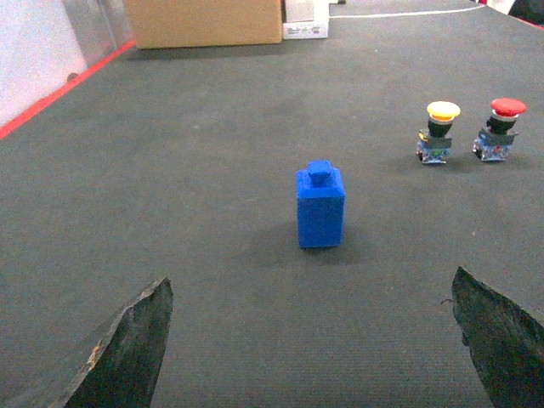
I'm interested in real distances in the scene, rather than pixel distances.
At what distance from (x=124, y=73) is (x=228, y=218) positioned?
0.694 m

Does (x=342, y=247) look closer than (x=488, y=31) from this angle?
Yes

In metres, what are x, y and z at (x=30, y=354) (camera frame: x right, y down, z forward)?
(-0.214, 0.122, 0.295)

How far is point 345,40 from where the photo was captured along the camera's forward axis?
1.024 meters

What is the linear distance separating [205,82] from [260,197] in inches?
19.07

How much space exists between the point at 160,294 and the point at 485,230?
378 millimetres

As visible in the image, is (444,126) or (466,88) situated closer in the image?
(444,126)

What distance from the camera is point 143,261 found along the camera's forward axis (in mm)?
370

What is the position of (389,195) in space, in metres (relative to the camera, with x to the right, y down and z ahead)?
(0.138, -0.022, 0.429)

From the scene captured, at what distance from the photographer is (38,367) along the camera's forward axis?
0.286 meters

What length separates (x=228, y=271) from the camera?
0.352 m

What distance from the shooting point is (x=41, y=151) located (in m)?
0.585

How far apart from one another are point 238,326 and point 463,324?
0.236 metres

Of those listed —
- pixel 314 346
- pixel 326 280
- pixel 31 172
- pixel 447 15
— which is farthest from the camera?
pixel 447 15

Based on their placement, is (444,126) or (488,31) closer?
(444,126)

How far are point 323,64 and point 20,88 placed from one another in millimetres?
690

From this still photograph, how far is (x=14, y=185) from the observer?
50.4 cm

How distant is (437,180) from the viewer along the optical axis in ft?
1.464

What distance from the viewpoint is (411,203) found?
1.360 ft

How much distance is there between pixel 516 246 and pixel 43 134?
2.501 feet

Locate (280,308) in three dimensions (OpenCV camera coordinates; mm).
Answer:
(1, 88, 314)

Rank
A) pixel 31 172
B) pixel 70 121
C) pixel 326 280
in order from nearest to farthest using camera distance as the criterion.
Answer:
1. pixel 326 280
2. pixel 31 172
3. pixel 70 121

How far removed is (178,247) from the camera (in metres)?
0.382
